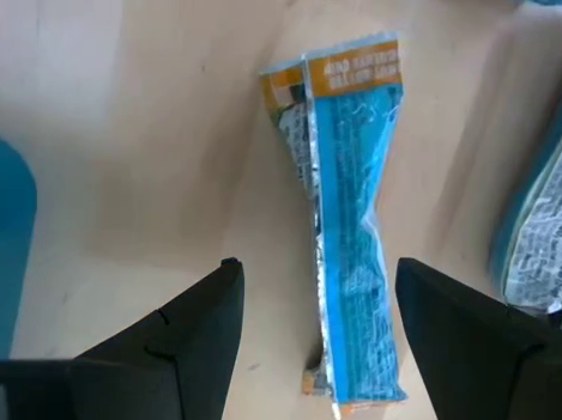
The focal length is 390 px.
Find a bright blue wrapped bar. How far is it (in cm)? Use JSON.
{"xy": [348, 227], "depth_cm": 11.6}
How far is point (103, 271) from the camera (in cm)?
12.7
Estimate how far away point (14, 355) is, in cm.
12.7
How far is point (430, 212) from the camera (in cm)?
15.8
